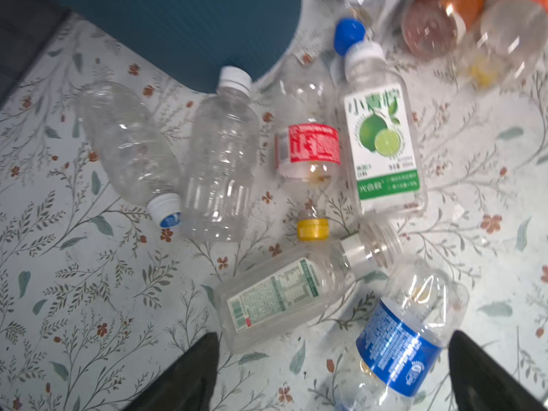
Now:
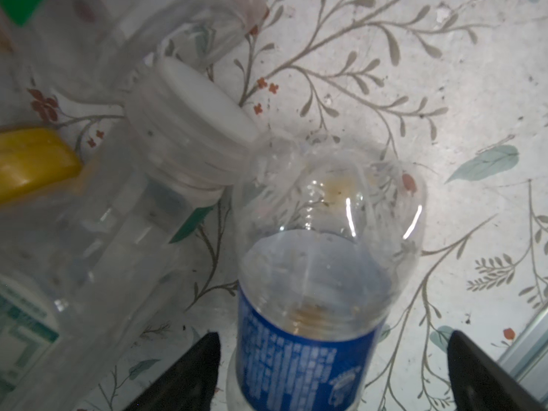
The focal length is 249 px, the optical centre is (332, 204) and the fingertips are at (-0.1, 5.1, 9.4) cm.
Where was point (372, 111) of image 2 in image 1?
[447, 264]
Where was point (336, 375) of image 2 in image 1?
[416, 360]
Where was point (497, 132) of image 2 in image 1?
[503, 296]
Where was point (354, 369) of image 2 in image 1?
[422, 364]
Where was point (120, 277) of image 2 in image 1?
[342, 284]
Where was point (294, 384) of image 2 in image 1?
[397, 354]
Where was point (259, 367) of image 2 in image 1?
[382, 342]
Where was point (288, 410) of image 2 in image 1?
[388, 370]
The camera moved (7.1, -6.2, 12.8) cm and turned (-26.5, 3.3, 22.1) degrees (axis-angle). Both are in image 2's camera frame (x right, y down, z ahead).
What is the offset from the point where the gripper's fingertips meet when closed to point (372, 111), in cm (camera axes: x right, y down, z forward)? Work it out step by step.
Same point in image 1: (447, 264)
Lens distortion: small
Without the rotation = (447, 264) rotated by (26.5, -3.3, -22.1) degrees = (426, 103)
Disparity in x = 426 - 372 = 54 px
Pixels from centre = 426 - 332 = 94 px
Depth = (focal length * move right - pixels from centre * move ahead) / disparity = (249 * 7.1 - 94 * 12.8) / 54 = (1767.9 - 1203.2) / 54 = 564.7 / 54 = 10.5 cm
Right of the camera: about 1.7 cm
Down from the camera: about -3.7 cm
From the fingertips = (right, down, depth) - fingertips = (1.7, -3.7, 10.5) - (-0.1, 5.1, 9.4) = (1.8, -8.8, 1.1) cm
Would the fingertips close on that exact spot? no
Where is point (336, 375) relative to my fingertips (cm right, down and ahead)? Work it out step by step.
Same point in image 1: (416, 360)
Lens distortion: small
Without the rotation = (416, 360) rotated by (26.5, -3.3, -22.1) degrees = (416, 197)
Disparity in y = 197 - 375 = -178 px
Pixels from centre = 197 - 204 = -7 px
Depth = (focal length * move down - pixels from centre * move ahead) / disparity = (249 * (-6.2) - (-7) * 12.8) / (-178) = (-1543.8 - (-89.6)) / (-178) = -1454.2 / (-178) = 8.2 cm
Right of the camera: about 0.2 cm
Down from the camera: about 5.2 cm
From the fingertips = (right, down, depth) - fingertips = (0.2, 5.2, 8.2) - (-0.1, 5.1, 9.4) = (0.3, 0.1, -1.2) cm
Would the fingertips close on that exact spot? yes
